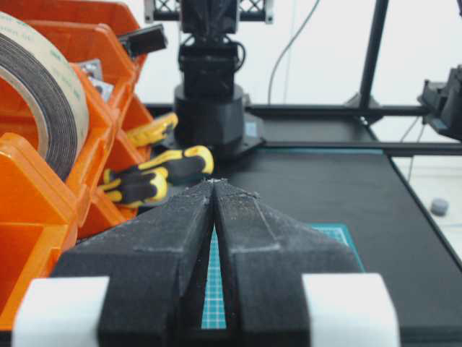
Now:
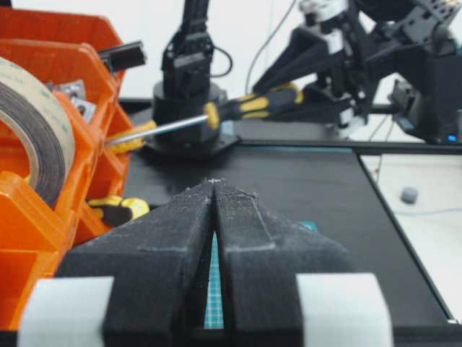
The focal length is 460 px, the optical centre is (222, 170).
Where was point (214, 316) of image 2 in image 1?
hidden
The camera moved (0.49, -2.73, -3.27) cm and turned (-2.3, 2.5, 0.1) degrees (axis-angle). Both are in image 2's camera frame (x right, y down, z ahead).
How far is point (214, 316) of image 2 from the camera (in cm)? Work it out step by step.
Match in image 1: hidden, so can't triangulate
Depth by eye ≈ 45.5 cm
